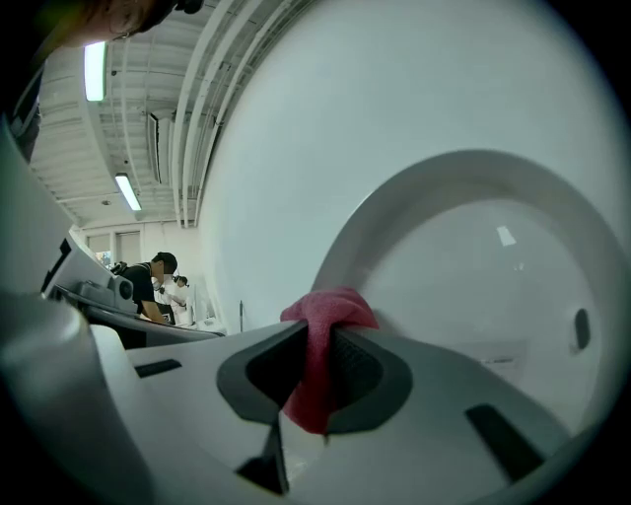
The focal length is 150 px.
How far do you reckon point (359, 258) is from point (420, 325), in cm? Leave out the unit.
9.9
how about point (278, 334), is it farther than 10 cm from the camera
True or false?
false
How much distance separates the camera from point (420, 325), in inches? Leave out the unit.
4.8
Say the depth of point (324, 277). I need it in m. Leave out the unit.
0.167
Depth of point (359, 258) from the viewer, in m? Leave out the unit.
0.174
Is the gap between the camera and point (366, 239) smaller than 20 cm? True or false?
true
